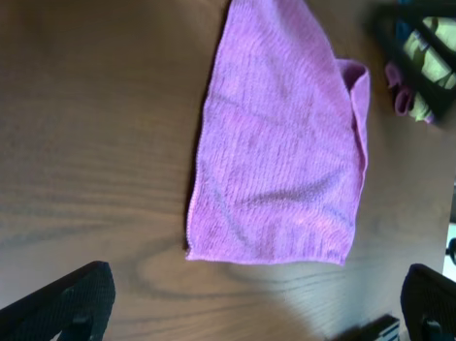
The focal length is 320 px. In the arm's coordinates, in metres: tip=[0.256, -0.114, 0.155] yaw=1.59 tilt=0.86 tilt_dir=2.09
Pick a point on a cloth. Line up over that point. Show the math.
Cloth: at (281, 155)
Where the gripper would land: (77, 200)
Gap right in the image ≈ 0.210 m
Gap up in the image ≈ 0.026 m
Image right, in the arm's axes = (cos(yaw), sin(yaw)) = (cos(1.59), sin(1.59)) = (-0.019, 1.000)
Image up, in the arm's axes = (-sin(yaw), cos(yaw)) = (-1.000, -0.019)
Move = gap right × image right + gap up × image up = 0.210 × (-0.019, 1.000) + 0.026 × (-1.000, -0.019) = (-0.030, 0.210) m
Goal = tip + move = (0.256, -0.114) + (-0.030, 0.210) = (0.226, 0.096) m
Distance to move = √((-0.030)² + 0.210²) = 0.212 m
Lined up before the move (within 0.02 m)? 0.212 ≥ 0.02, so no
